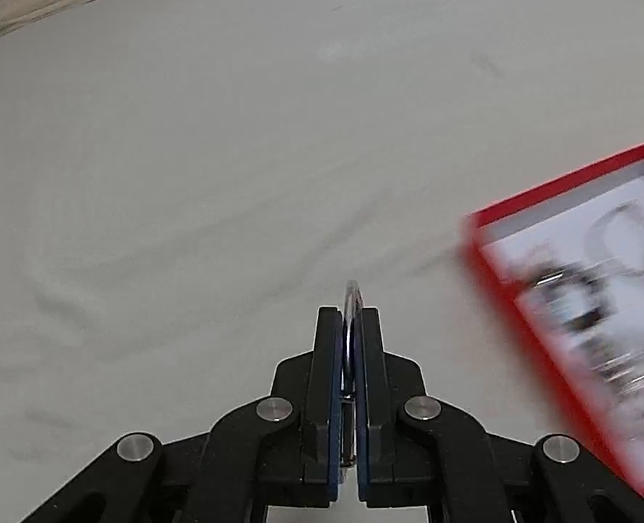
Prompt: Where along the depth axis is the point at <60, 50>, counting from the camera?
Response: 70.4 cm

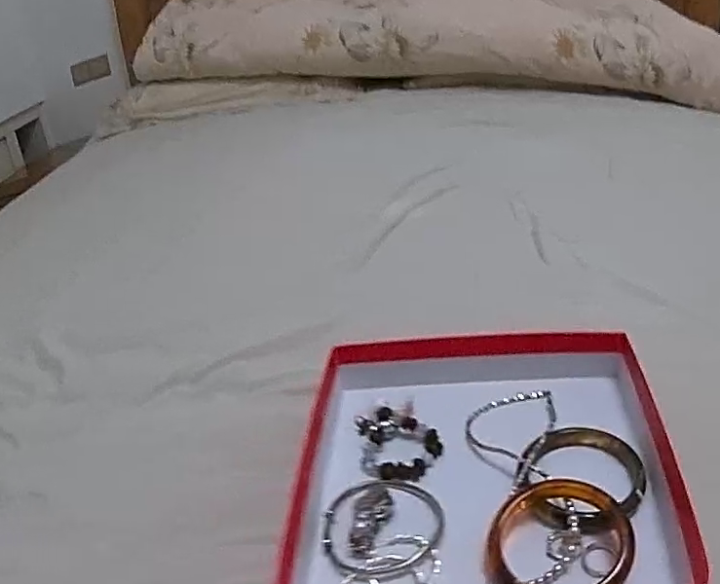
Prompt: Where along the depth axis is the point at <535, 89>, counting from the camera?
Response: 129.3 cm

